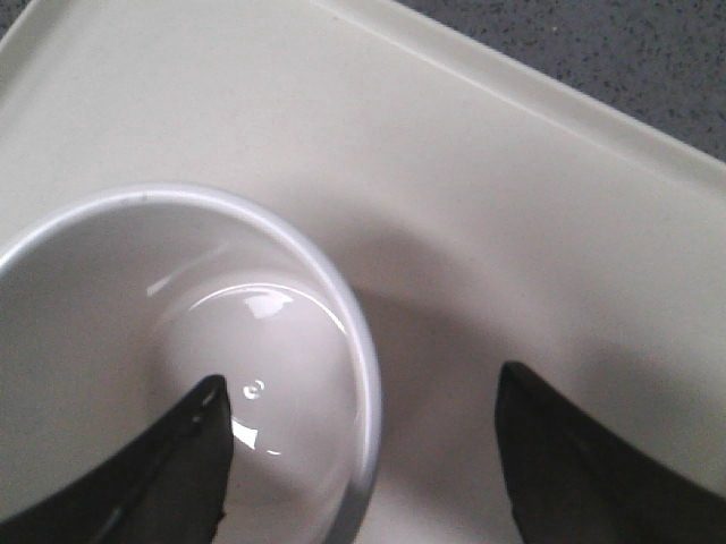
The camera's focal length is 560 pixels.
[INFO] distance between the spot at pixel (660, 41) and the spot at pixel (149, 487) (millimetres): 216
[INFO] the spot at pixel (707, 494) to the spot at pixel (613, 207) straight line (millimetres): 139
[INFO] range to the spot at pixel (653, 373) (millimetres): 181
